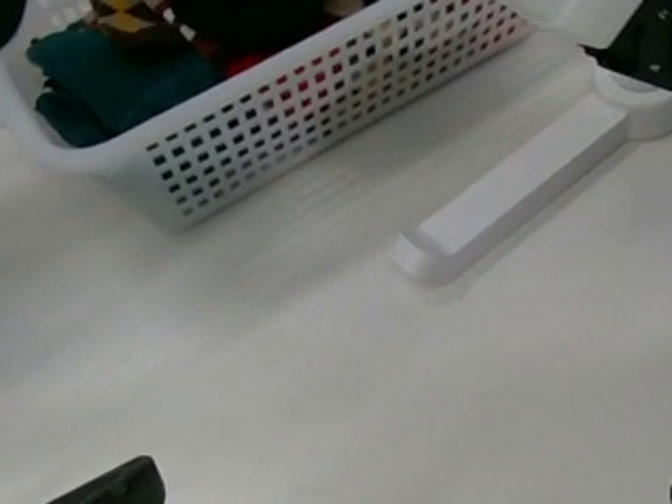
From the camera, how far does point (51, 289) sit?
50.5cm

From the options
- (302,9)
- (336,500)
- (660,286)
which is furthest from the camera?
(302,9)

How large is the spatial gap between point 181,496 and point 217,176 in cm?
17.5

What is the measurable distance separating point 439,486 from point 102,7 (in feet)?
1.169

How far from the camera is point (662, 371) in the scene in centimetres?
38.7

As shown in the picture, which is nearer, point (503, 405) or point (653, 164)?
point (503, 405)

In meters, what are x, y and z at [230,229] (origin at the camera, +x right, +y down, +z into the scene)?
(-0.061, -0.012, 0.504)

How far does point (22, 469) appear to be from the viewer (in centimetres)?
43.4

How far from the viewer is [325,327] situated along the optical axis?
0.446 meters

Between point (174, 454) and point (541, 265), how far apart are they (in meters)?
0.214

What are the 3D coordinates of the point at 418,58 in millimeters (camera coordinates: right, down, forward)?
(49, -110, 492)

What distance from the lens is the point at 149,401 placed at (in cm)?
44.2

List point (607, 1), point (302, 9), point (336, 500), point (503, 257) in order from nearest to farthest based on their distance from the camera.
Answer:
point (607, 1) < point (336, 500) < point (503, 257) < point (302, 9)

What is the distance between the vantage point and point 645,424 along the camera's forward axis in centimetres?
37.2

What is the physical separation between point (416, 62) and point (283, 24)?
79mm

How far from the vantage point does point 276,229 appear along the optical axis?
1.628 feet

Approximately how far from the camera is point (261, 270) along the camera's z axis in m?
0.480

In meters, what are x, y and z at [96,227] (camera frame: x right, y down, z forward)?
(-0.143, -0.013, 0.528)

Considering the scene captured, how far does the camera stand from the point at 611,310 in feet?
1.359

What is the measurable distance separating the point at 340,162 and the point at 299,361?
140 millimetres

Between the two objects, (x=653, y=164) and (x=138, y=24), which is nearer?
(x=653, y=164)

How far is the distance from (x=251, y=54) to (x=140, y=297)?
0.156 metres
